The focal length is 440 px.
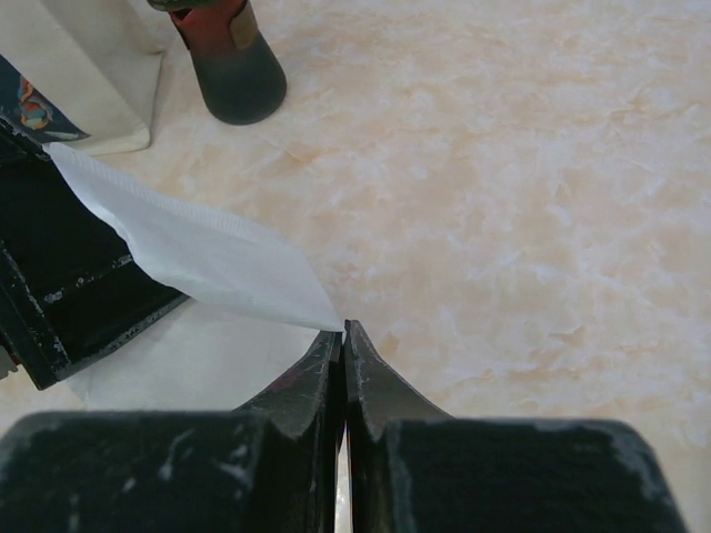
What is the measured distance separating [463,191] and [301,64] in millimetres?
239

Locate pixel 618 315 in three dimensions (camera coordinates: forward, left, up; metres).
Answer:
(0.334, -0.204, -0.035)

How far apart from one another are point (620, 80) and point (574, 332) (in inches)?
10.58

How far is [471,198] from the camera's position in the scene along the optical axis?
390 millimetres

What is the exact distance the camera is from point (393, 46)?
47.7 cm

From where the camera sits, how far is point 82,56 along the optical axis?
371 millimetres

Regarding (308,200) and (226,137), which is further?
(226,137)

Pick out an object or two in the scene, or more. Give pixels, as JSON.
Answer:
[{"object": "white paper coffee filter", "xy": [211, 261]}]

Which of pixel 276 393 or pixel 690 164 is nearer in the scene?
pixel 276 393

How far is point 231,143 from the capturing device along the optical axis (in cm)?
44.6

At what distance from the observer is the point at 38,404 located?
35.7 cm

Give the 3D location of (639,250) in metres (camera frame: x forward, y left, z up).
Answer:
(0.353, -0.233, 0.016)

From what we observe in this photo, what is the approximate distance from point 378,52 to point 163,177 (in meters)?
0.265

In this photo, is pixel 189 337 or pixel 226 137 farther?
pixel 226 137

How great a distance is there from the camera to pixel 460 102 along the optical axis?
435mm

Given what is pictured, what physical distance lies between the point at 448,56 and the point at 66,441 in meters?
0.508

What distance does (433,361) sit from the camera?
33.6 cm

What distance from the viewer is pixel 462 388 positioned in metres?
0.326
